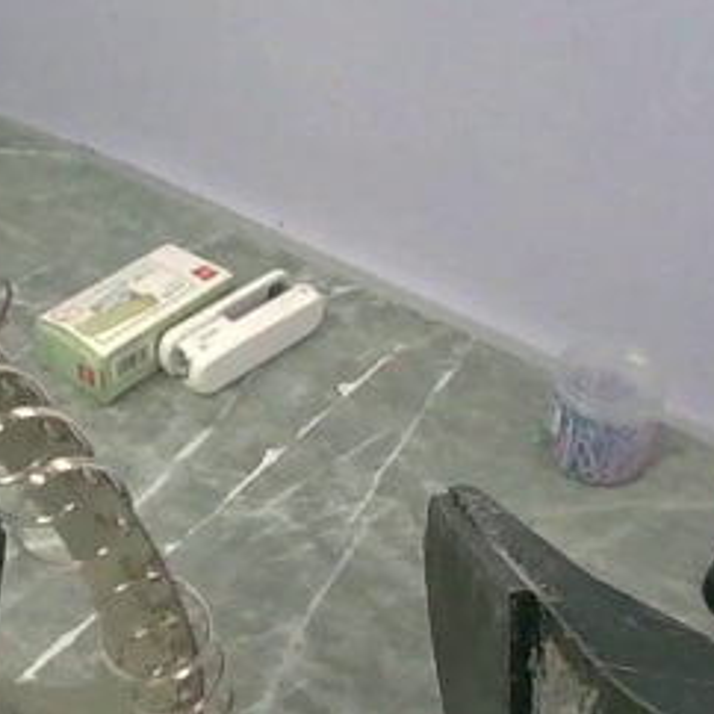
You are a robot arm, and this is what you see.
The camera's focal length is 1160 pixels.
Where, right or left, would the box located at [95, 340] be in a top-bottom flipped copy of the picture?
left
Compared with panning right, does panning the camera left carry less or more chance of the box located at [95, 340] blocking the middle of the view?
more
